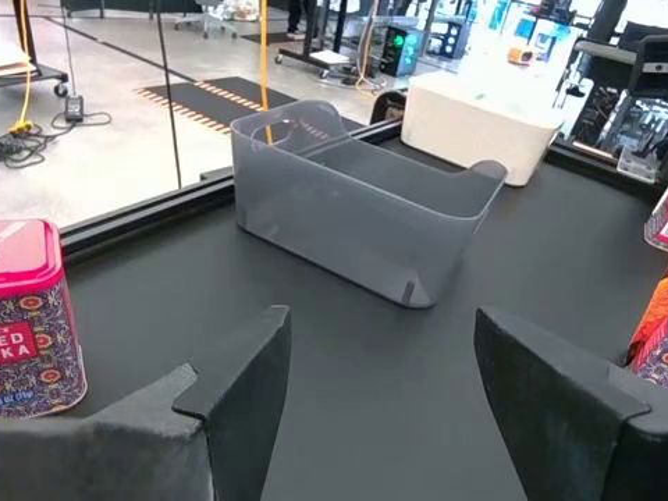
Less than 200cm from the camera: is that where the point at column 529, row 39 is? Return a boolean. False
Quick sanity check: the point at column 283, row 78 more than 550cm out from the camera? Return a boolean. False
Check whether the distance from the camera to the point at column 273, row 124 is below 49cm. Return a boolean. True
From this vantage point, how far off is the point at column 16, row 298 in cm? The depth is 17cm.
